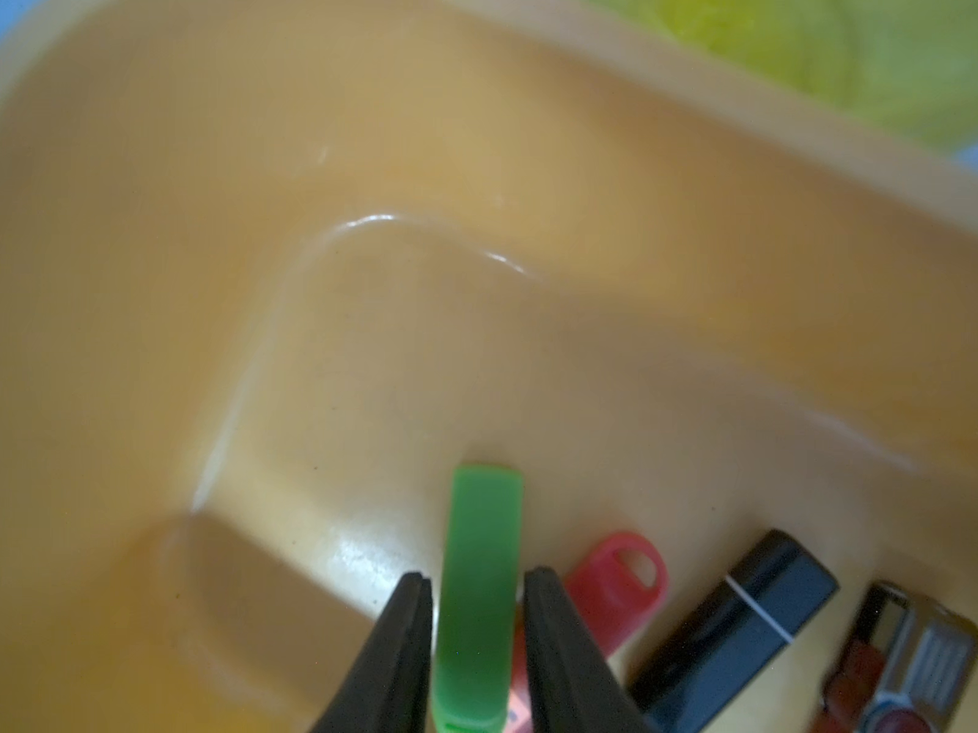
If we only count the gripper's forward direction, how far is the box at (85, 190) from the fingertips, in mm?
16 millimetres

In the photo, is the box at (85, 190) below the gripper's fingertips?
no

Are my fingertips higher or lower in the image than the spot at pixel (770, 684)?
higher

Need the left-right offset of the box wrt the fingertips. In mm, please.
left by 72 millimetres

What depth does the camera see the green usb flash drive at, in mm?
93 millimetres

